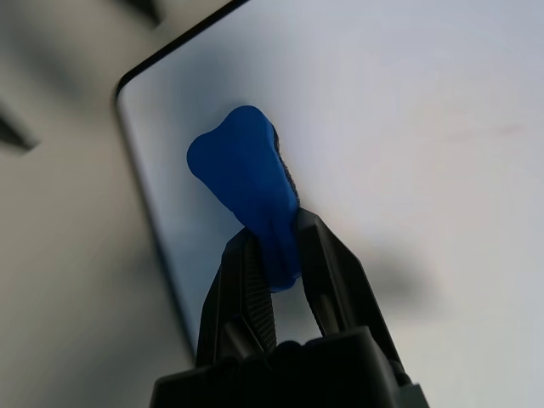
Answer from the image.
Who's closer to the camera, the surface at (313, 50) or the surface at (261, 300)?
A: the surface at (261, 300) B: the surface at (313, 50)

A

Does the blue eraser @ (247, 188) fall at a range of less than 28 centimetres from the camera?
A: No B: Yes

B

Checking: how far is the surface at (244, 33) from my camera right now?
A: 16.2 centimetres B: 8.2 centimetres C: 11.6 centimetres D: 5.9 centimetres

A

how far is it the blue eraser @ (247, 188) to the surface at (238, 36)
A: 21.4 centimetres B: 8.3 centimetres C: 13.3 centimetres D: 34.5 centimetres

B

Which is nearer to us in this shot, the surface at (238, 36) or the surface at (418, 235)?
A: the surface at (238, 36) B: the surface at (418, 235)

B

